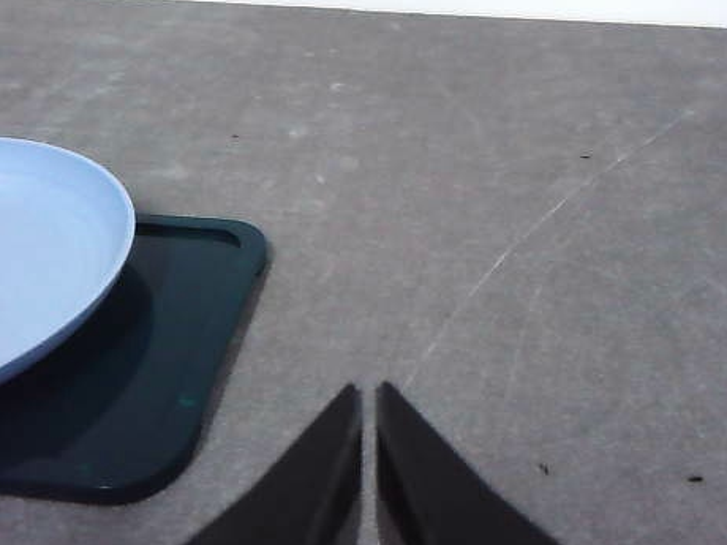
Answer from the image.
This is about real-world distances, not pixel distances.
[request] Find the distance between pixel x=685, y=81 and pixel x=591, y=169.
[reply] It's about 7.7 in.
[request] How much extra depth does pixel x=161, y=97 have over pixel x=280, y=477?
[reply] by 16.7 in
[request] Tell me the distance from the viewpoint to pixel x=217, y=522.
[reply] Depth: 3.1 in.
